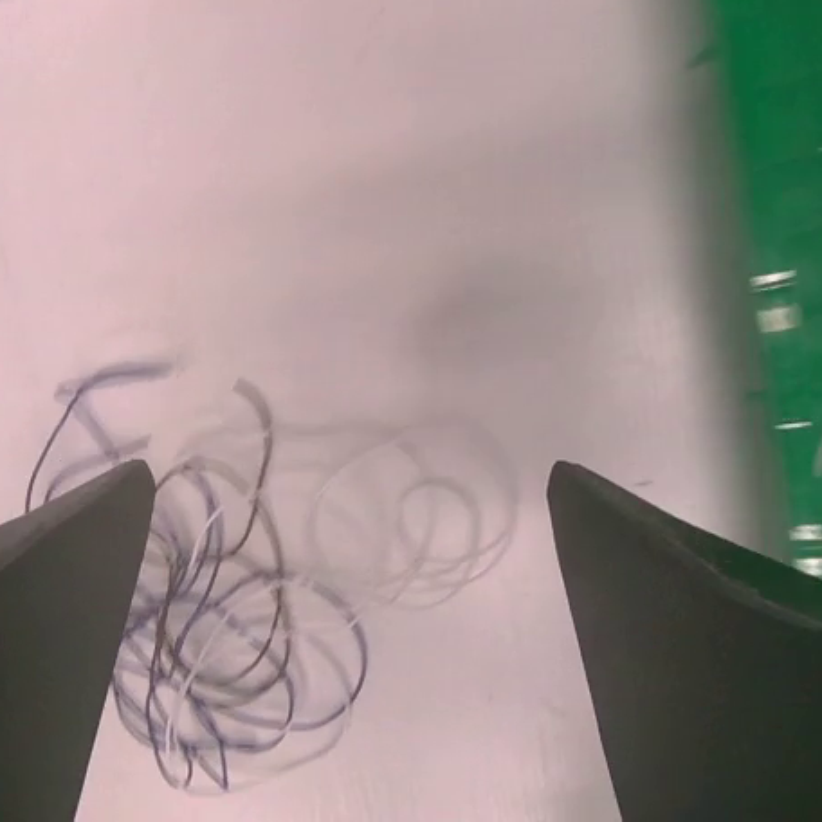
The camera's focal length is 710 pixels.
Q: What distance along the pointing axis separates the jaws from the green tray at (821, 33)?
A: 17.8 centimetres.
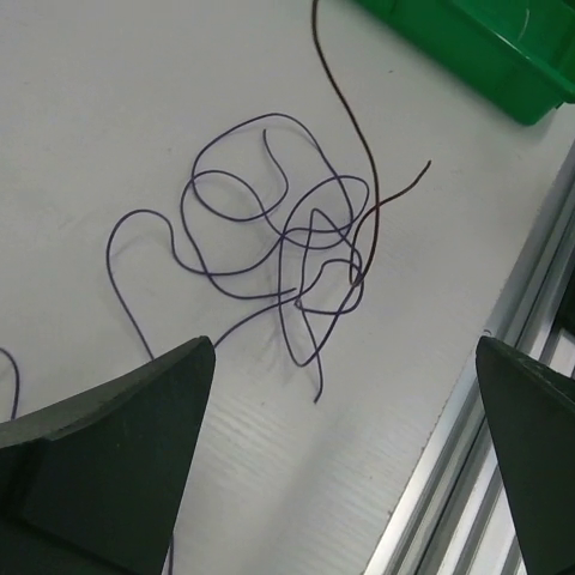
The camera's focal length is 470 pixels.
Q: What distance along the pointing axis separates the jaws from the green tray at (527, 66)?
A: 32.3 centimetres.
